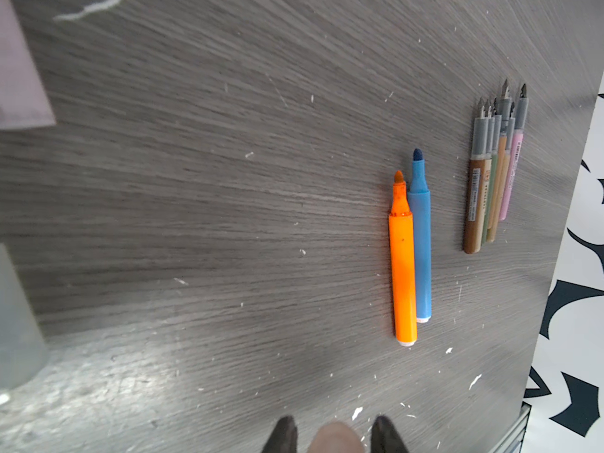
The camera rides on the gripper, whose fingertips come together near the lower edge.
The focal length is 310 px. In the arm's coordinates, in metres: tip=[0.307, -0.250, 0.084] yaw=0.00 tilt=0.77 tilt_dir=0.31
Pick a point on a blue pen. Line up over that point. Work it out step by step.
Blue pen: pixel (418, 195)
Spot straight below the gripper: (222, 345)
Error right in the picture ≈ 0.134 m
Error up in the picture ≈ 0.058 m
Picture right, in the arm's axes = (cos(yaw), sin(yaw)) = (cos(0.00), sin(0.00)) = (1.000, 0.000)
Picture up, in the arm's axes = (-sin(yaw), cos(yaw)) = (0.000, 1.000)
Move = error right * picture right + error up * picture up = 0.134 * (1.000, 0.000) + 0.058 * (0.000, 1.000) = (0.134, 0.058) m
Goal = tip + move = (0.307, -0.250) + (0.134, 0.058) = (0.441, -0.192) m
Length of the move = sqrt(0.134^2 + 0.058^2) = 0.146 m
Lined up to begin with (within 0.02 m)? 0.146 >= 0.02, so no
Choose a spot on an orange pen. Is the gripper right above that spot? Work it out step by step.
Orange pen: pixel (399, 216)
Spot straight below the gripper: (222, 345)
Error right in the picture ≈ 0.115 m
Error up in the picture ≈ 0.046 m
Picture right, in the arm's axes = (cos(yaw), sin(yaw)) = (cos(0.00), sin(0.00)) = (1.000, 0.000)
Picture up, in the arm's axes = (-sin(yaw), cos(yaw)) = (0.000, 1.000)
Move = error right * picture right + error up * picture up = 0.115 * (1.000, 0.000) + 0.046 * (0.000, 1.000) = (0.115, 0.046) m
Goal = tip + move = (0.307, -0.250) + (0.115, 0.046) = (0.422, -0.204) m
Length of the move = sqrt(0.115^2 + 0.046^2) = 0.124 m
Lined up (within 0.02 m)? 0.124 >= 0.02, so no
